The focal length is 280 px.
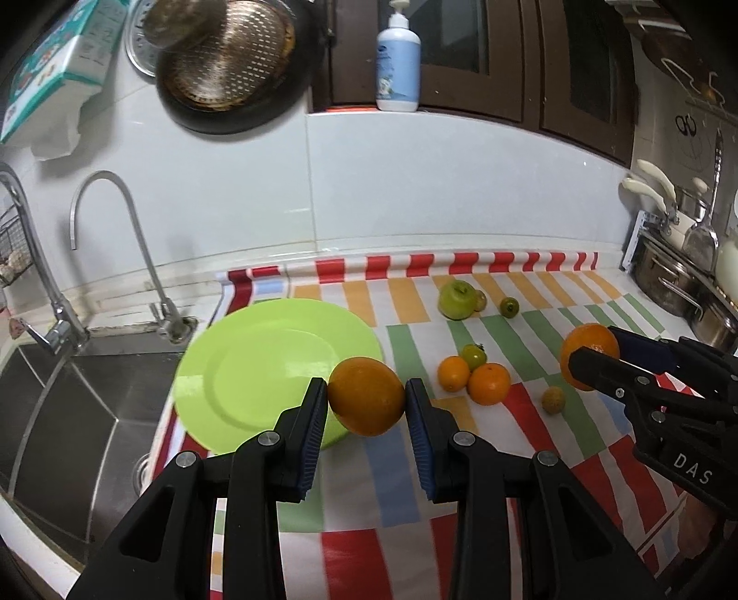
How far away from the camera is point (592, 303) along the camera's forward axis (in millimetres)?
380

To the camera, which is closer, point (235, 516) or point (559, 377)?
point (235, 516)

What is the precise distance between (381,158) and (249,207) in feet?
0.638

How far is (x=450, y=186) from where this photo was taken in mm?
376

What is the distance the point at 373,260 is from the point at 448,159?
0.187m

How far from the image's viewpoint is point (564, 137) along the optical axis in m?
0.379

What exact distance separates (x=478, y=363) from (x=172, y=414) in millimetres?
322

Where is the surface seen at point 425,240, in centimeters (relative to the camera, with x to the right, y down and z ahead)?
(9.4, -11.5, 42.5)

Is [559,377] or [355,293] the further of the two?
[355,293]

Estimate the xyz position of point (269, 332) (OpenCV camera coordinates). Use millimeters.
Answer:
(-116, 22, 326)

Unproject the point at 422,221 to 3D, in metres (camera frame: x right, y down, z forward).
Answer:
(0.085, -0.140, 0.407)

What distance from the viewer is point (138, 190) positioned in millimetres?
297

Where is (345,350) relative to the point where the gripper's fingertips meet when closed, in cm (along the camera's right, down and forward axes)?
(-2.1, 0.3, 16.5)

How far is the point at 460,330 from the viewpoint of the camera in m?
0.334

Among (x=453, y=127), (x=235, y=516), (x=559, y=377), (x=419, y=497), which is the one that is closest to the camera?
(x=235, y=516)

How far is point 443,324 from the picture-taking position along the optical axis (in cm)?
34.3

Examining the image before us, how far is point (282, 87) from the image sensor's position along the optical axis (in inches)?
9.49

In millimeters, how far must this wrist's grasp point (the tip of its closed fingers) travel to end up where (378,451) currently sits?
115

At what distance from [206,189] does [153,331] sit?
0.233 meters

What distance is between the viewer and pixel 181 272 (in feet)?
1.274

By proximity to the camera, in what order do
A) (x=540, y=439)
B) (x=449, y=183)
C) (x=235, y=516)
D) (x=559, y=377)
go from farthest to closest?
(x=449, y=183)
(x=559, y=377)
(x=540, y=439)
(x=235, y=516)

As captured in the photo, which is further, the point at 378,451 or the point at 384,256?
the point at 384,256

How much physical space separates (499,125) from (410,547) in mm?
505

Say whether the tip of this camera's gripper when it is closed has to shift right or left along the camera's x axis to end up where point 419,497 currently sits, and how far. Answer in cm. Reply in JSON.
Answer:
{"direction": "right", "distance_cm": 4.1}

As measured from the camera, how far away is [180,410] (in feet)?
0.707

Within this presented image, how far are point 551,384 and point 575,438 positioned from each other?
72 millimetres

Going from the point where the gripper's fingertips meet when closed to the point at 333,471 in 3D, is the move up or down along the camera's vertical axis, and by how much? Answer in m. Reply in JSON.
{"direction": "down", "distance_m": 0.090}
